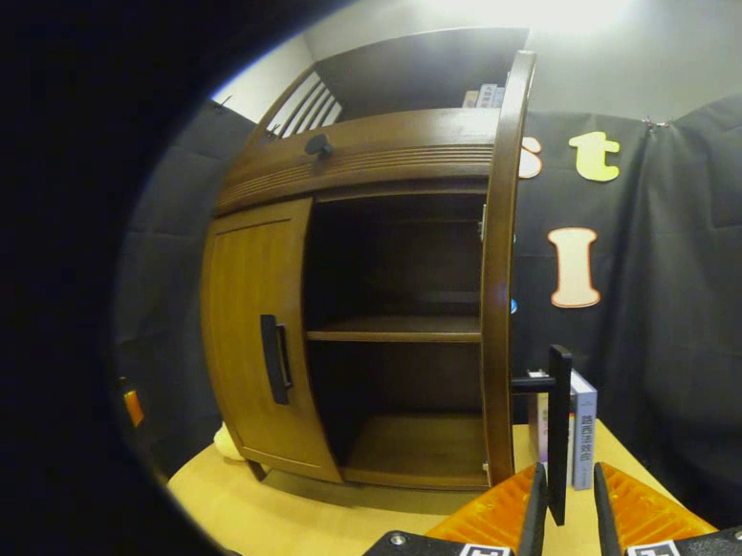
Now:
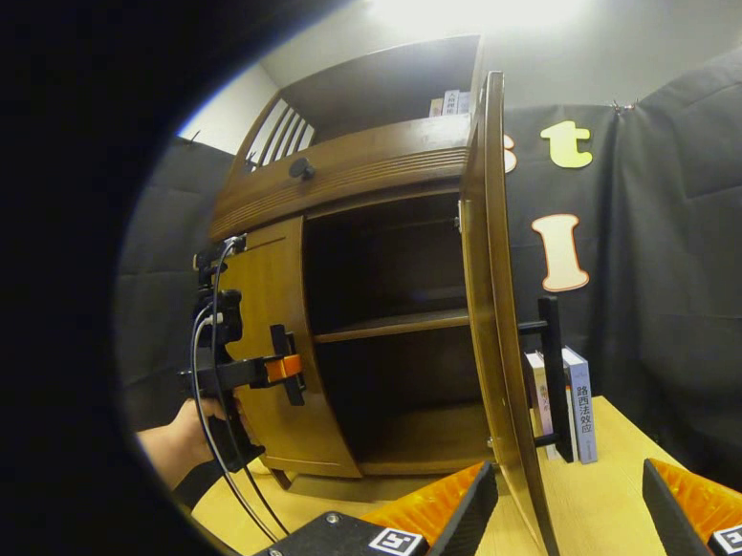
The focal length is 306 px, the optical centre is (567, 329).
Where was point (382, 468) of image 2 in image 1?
[365, 476]
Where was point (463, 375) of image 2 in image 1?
[457, 386]
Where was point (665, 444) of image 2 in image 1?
[656, 472]
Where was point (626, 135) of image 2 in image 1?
[657, 153]
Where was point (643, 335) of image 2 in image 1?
[646, 361]
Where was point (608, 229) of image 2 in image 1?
[626, 249]
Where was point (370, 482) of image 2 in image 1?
[351, 488]
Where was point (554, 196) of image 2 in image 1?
[574, 208]
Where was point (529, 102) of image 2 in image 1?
[562, 107]
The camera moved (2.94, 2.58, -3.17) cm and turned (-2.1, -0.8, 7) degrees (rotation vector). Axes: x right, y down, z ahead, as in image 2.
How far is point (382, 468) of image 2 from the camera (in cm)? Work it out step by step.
Match in image 1: (365, 476)
Lens distortion: too large to triangulate
Estimated depth ~ 42.4 cm
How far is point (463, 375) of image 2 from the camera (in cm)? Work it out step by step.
Match in image 1: (457, 386)
Lens distortion: too large to triangulate
Estimated depth ~ 75.7 cm
